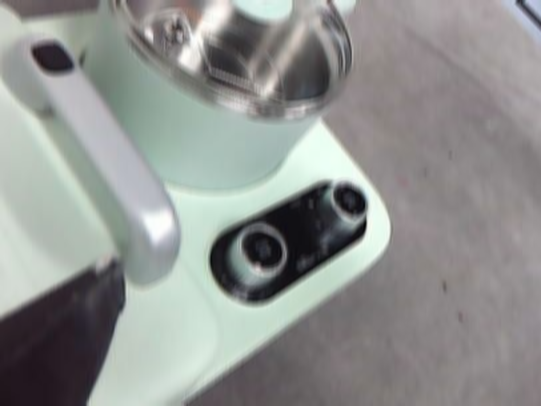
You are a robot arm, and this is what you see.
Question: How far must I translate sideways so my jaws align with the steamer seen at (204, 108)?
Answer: 2.9in left

